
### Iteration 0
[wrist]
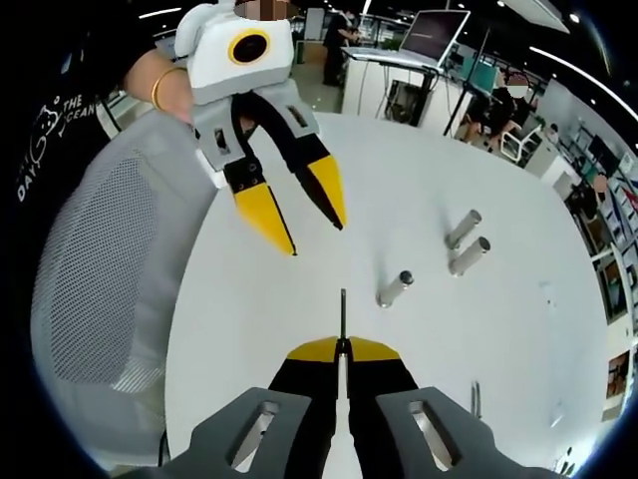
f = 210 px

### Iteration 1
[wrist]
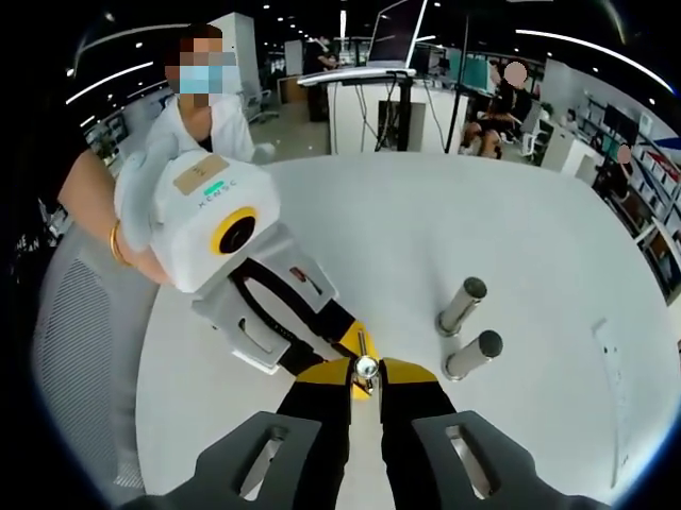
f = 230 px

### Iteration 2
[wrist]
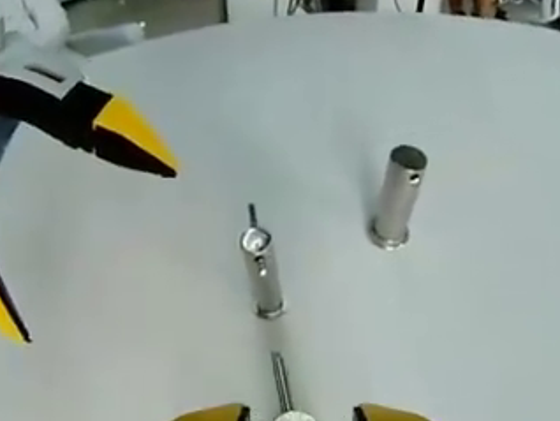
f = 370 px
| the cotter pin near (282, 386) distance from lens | 172 mm |
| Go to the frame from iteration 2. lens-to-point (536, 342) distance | 172 mm |
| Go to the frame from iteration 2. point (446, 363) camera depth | 172 mm |
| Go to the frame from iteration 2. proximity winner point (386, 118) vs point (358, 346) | Point (358, 346) |
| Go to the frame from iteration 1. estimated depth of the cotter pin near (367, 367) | 114 mm |
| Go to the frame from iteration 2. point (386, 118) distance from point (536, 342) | 211 mm |
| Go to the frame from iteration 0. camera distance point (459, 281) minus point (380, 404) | 186 mm |
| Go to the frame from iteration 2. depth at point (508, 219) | 230 mm |
